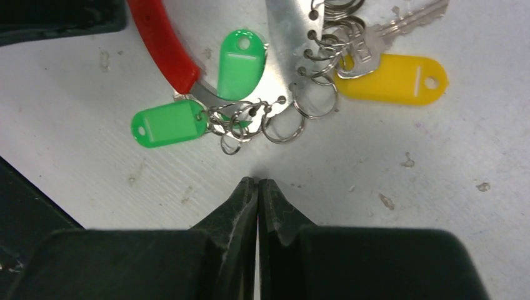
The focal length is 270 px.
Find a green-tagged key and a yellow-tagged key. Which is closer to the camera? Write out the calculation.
Green-tagged key: at (168, 124), depth ≈ 15.2 cm
Yellow-tagged key: at (407, 81), depth ≈ 12.1 cm
Compare the depths: 12.1 < 15.2
Closer to the camera: yellow-tagged key
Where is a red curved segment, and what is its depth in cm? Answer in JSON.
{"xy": [181, 71], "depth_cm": 13.9}
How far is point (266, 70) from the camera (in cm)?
13.5
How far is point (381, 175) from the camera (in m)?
0.139
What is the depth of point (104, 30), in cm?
8.4
